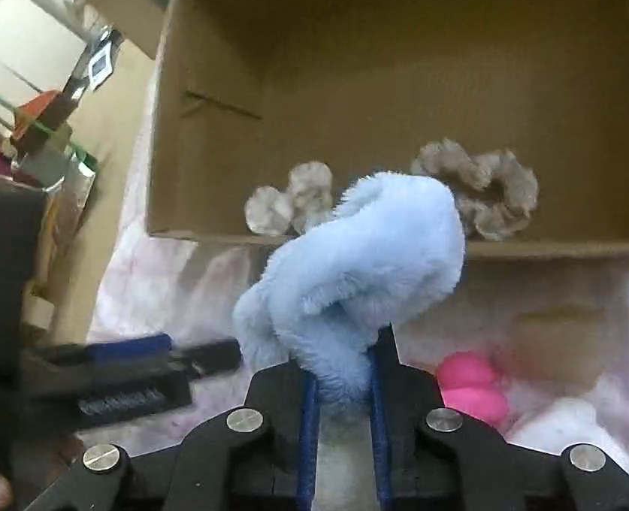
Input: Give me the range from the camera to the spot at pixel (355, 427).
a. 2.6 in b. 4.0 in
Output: b
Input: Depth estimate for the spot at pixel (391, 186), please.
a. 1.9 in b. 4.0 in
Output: b
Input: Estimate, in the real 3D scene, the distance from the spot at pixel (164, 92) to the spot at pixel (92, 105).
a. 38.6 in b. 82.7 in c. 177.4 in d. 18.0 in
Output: b
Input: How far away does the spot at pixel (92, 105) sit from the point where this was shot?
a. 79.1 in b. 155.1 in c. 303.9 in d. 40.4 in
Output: a
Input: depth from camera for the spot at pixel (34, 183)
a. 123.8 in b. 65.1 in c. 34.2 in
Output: b
